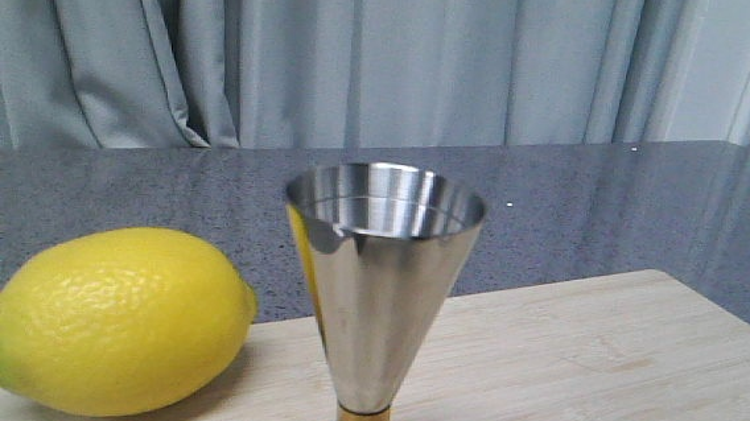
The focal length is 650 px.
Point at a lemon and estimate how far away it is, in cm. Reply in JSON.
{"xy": [122, 320], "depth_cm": 21.0}
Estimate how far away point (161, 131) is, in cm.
56.4
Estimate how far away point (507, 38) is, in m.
0.68
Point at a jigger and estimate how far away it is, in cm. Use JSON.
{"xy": [394, 207], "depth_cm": 16.2}
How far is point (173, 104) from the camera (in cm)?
55.0
